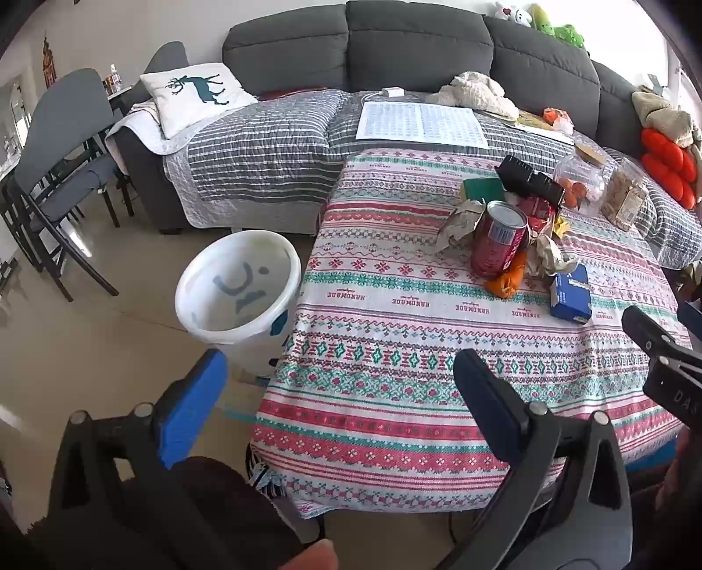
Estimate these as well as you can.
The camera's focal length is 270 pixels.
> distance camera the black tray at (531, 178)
28.0 cm
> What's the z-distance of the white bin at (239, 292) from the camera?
47.2 cm
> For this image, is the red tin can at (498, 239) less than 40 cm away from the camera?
Yes
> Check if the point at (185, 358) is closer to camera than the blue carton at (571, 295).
No
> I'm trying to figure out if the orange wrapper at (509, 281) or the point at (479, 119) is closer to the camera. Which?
The orange wrapper at (509, 281)
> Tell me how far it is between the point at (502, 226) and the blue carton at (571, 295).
13.7 cm
